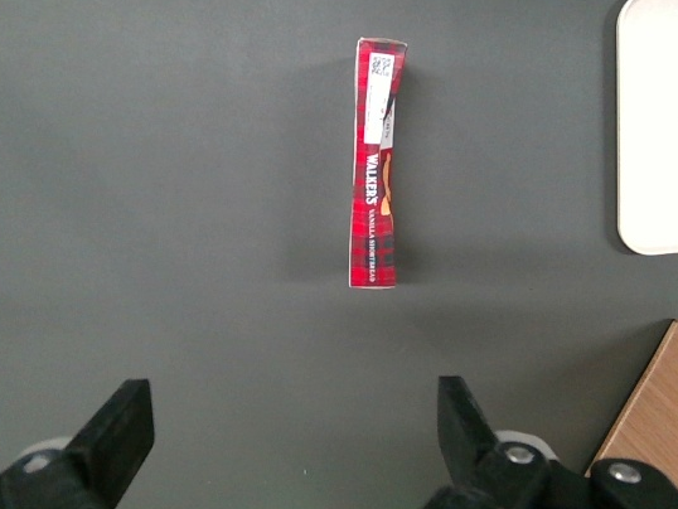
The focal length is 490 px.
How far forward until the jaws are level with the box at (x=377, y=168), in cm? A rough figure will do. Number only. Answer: 26
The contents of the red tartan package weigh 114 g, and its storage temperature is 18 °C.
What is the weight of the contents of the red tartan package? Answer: 114 g
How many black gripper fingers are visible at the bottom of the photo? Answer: Two fingers
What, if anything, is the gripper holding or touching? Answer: The gripper is not holding or touching anything.
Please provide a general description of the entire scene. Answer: A narrow red tartan package labelled Walkers lies on a plain grey surface. A white object with rounded corners is partly visible at the upper right, and a brown wood-grained object is partly visible at the lower right. Black mechanical parts appear along the bottom edge.
